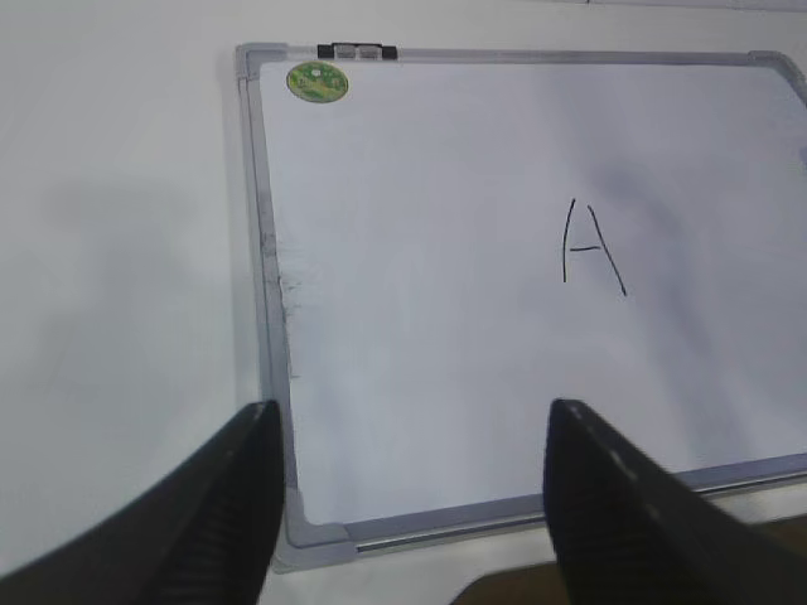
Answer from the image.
Do we move right or left to line up with the blackboard at (x=259, y=251)?
Options: left | right
left
how far do I still have to push forward to be even with the blackboard at (x=259, y=251)
Options: 69.8 cm | 32.6 cm
32.6 cm
